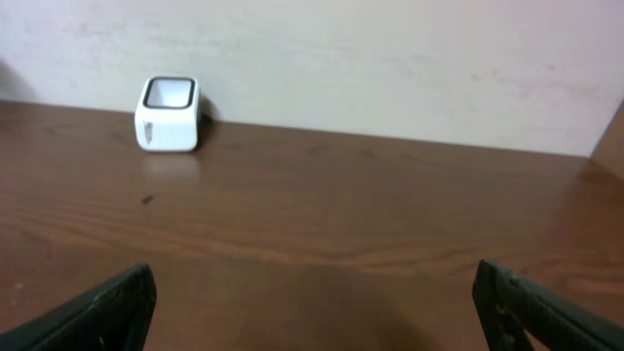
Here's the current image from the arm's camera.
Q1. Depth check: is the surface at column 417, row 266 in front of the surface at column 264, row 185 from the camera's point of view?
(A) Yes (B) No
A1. A

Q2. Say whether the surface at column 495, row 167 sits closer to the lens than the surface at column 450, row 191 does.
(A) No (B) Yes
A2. A

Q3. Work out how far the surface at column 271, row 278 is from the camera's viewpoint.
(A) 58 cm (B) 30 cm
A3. B

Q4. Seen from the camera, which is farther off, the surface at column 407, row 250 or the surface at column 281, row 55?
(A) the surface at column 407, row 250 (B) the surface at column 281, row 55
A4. B

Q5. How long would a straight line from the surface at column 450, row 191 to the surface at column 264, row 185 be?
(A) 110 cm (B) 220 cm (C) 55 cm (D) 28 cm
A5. D

